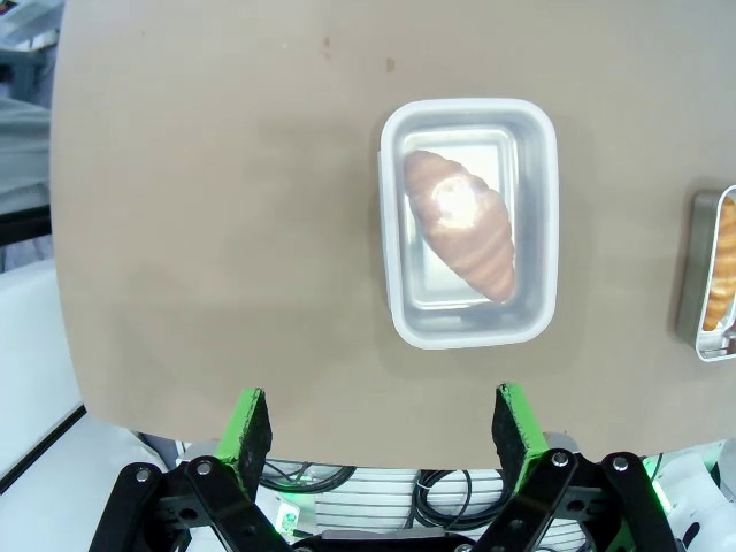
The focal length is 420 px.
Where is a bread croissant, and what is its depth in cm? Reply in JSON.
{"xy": [461, 213], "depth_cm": 31.0}
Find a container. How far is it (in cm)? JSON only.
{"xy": [499, 138], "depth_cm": 33.5}
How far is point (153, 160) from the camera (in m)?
0.355
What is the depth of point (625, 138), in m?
0.327
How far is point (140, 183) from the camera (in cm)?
36.1
